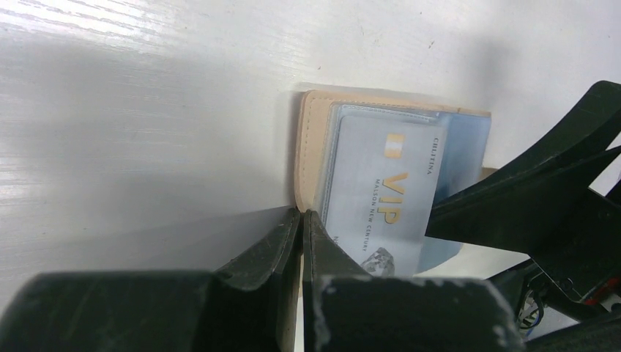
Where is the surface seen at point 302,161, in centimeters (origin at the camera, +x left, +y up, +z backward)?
(0.5, 0.8, -14.2)

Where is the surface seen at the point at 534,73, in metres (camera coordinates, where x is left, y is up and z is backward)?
(-0.185, 0.089, -0.265)

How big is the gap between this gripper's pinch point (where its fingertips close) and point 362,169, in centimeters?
3.5

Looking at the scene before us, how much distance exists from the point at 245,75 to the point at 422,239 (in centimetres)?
11.9

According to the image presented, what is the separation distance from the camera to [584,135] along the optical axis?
0.156 metres

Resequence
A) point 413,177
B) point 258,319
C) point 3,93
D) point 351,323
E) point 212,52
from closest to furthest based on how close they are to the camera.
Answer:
point 351,323, point 258,319, point 3,93, point 212,52, point 413,177

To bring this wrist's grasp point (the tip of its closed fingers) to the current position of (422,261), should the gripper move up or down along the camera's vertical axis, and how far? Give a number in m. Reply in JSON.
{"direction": "down", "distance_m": 0.033}

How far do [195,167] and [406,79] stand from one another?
12.0 centimetres

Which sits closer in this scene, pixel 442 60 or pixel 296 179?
pixel 296 179

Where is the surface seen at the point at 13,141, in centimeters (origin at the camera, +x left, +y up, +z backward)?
(8.3, 1.0, -8.6)

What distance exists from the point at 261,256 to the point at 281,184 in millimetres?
58

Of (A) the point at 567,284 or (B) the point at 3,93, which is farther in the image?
(A) the point at 567,284

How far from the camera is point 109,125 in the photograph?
99 millimetres

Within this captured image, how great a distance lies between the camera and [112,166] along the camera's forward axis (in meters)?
0.102

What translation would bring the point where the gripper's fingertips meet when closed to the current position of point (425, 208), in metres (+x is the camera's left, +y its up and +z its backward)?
(-0.062, 0.002, -0.014)

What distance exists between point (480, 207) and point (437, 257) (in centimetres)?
5.2

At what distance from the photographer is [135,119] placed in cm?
10.2

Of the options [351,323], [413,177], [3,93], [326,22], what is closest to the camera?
[351,323]

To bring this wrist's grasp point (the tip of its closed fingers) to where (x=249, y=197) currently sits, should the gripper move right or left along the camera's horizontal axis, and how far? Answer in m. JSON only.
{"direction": "left", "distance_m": 0.023}

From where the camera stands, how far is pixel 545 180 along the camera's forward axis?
160 millimetres

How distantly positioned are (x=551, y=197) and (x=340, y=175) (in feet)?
0.379

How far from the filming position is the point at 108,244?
0.108 m

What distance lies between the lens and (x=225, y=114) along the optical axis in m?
0.119

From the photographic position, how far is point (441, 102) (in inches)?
7.81

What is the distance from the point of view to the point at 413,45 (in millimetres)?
170
